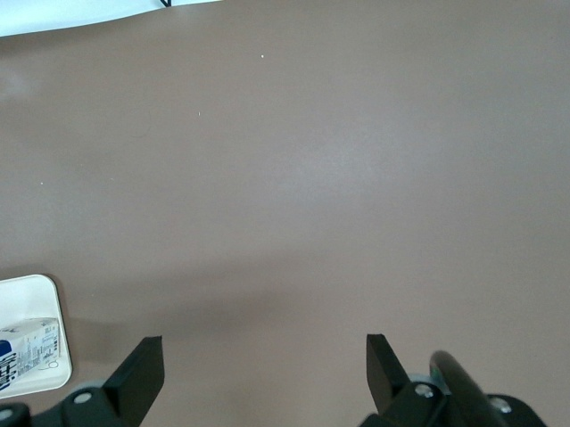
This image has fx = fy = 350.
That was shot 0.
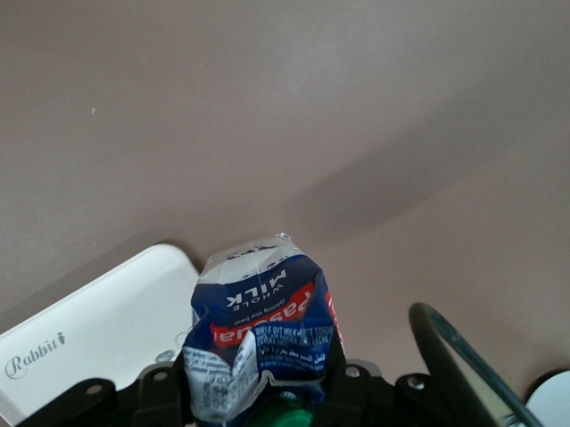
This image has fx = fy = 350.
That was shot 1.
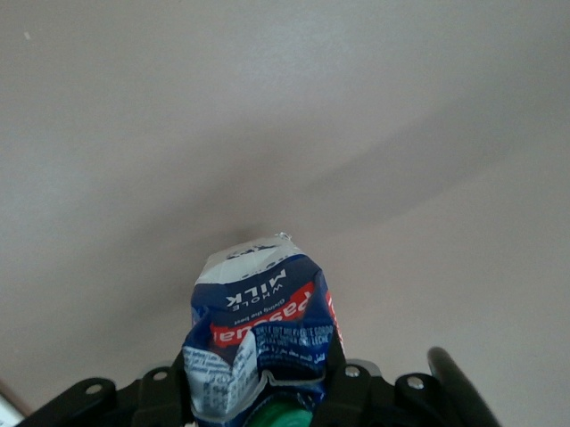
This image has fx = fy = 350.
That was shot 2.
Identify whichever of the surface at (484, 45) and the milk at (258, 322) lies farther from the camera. the surface at (484, 45)
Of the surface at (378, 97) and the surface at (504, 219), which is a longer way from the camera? the surface at (504, 219)
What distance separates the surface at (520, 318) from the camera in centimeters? roughly 50 cm
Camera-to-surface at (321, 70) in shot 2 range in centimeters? roughly 38 cm
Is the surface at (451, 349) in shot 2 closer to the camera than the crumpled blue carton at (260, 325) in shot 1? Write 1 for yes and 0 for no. 0
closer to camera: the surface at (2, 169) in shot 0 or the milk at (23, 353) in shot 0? the milk at (23, 353) in shot 0
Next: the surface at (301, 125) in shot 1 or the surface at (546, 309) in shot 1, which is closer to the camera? the surface at (301, 125) in shot 1
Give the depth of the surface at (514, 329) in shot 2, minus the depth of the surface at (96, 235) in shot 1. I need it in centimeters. 9 cm
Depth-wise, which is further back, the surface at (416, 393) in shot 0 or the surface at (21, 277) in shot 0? the surface at (21, 277) in shot 0
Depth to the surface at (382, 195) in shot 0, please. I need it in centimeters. roughly 63 cm
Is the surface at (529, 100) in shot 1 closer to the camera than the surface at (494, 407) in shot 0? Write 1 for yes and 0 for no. 0
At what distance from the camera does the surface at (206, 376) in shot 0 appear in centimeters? roughly 65 cm
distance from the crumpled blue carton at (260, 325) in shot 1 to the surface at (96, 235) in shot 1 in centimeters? roughly 38 cm
